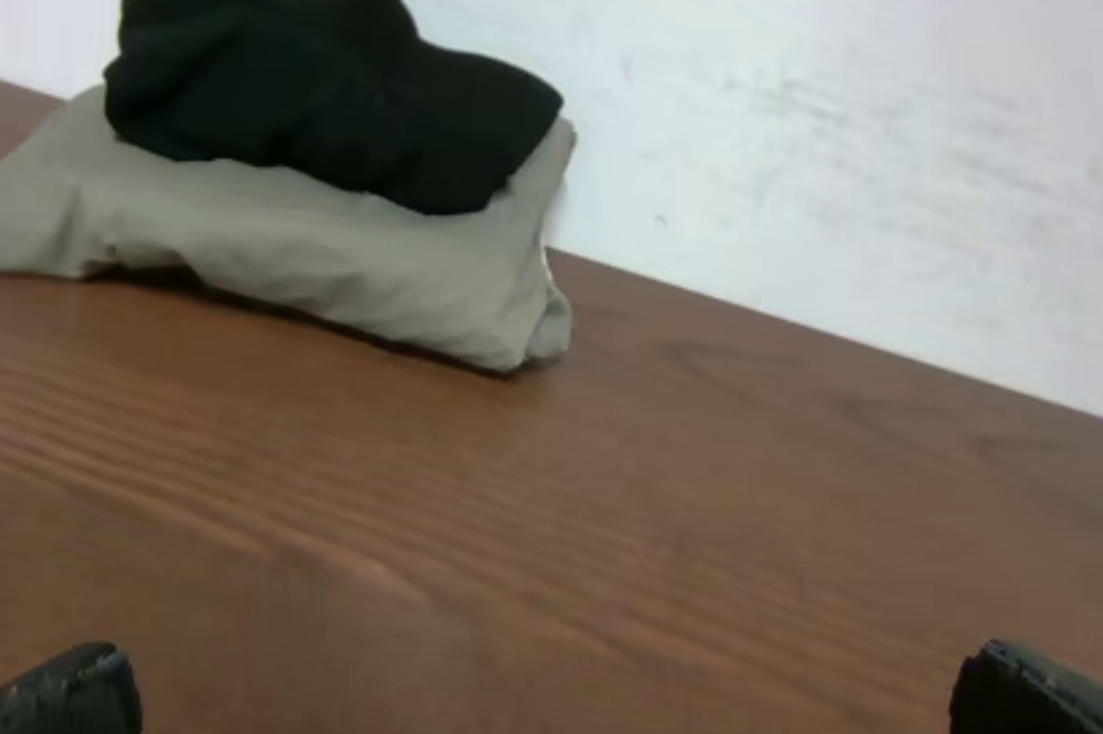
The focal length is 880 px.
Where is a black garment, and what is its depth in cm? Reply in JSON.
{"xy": [273, 71], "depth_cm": 43.1}
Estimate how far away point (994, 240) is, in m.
0.58
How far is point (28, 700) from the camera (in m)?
0.08
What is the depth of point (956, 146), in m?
0.56
